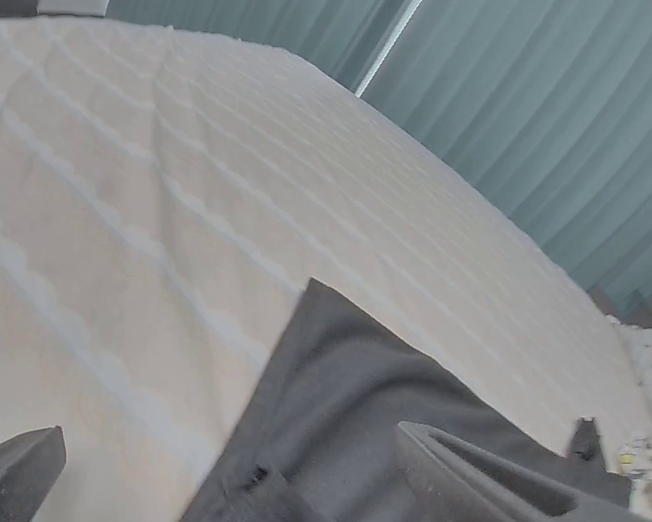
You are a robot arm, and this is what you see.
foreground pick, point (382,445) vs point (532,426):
point (382,445)
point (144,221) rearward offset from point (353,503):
2 inches
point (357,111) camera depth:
39 inches
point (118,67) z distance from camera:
15 inches
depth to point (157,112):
14 inches
